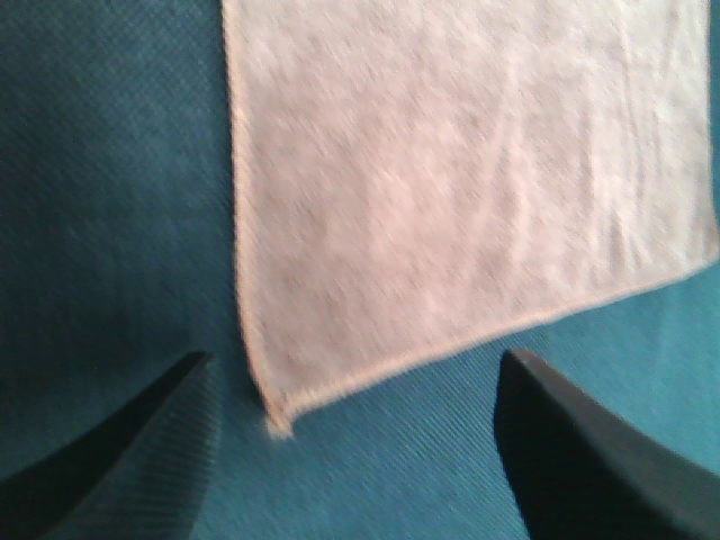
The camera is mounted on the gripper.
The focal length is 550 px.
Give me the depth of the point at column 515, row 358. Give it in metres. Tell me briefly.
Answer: The point at column 515, row 358 lies at roughly 0.112 metres from the camera.
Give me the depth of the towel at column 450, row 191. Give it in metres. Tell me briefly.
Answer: The towel at column 450, row 191 lies at roughly 0.200 metres from the camera.
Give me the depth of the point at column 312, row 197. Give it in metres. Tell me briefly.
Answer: The point at column 312, row 197 lies at roughly 0.162 metres from the camera.
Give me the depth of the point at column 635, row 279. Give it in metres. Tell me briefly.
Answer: The point at column 635, row 279 lies at roughly 0.292 metres from the camera.
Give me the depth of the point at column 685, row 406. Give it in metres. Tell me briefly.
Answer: The point at column 685, row 406 lies at roughly 0.338 metres from the camera.
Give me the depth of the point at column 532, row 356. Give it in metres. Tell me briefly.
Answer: The point at column 532, row 356 lies at roughly 0.115 metres from the camera.
